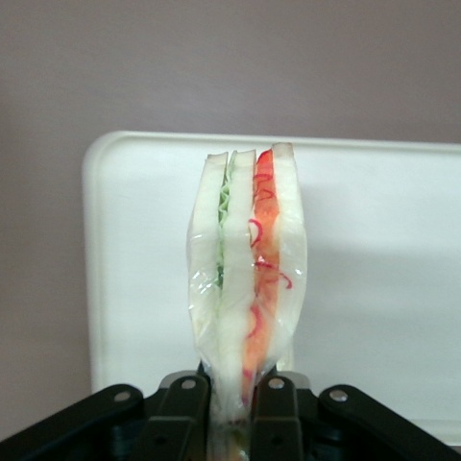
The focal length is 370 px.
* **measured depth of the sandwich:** 5.8in
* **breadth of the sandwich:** 1.8in
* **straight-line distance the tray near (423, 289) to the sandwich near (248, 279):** 8.9in
